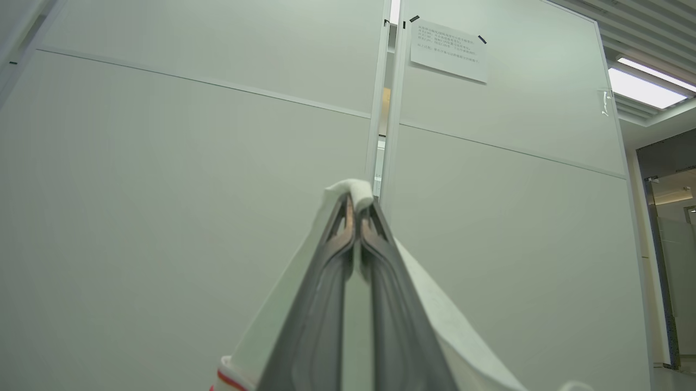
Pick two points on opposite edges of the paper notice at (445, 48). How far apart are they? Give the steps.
Physical span ~ 29.0 cm
Endpoints: (410, 38), (487, 61)
Span in pixels = sqrt((487 - 410)**2 + (61 - 38)**2) = 80 px
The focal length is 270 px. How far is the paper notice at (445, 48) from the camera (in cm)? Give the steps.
Distance from the camera = focal length * physical span / span in pixels = 270 * 29.0 / 80 = 97.9 cm
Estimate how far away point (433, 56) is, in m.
0.89
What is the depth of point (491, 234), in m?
0.79
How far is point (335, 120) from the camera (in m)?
0.79
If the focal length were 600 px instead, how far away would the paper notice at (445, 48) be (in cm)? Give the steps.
Distance from the camera = focal length * physical span / span in pixels = 600 * 29.0 / 80 = 217.5 cm
